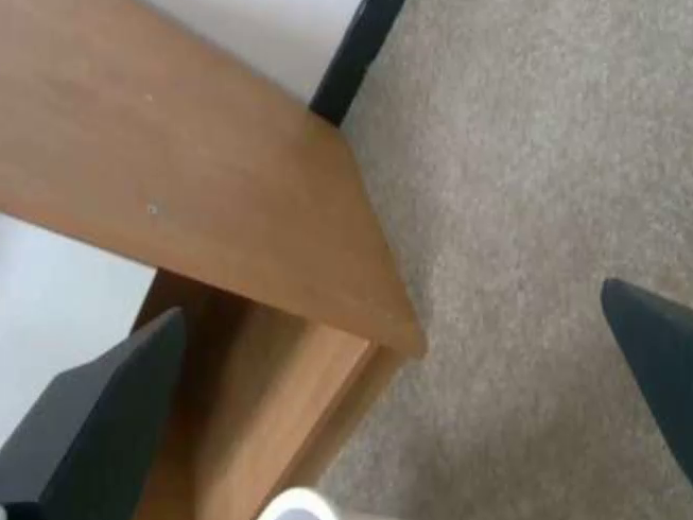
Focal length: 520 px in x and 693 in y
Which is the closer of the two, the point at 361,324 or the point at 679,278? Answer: The point at 679,278
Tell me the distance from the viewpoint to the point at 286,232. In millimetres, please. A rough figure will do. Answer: ~501 millimetres
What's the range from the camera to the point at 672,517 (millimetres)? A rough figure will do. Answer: ~349 millimetres
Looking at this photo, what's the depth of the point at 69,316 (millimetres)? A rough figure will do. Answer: ~377 millimetres
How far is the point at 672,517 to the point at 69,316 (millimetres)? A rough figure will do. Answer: ~437 millimetres
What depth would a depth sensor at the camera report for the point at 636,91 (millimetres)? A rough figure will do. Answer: ~425 millimetres
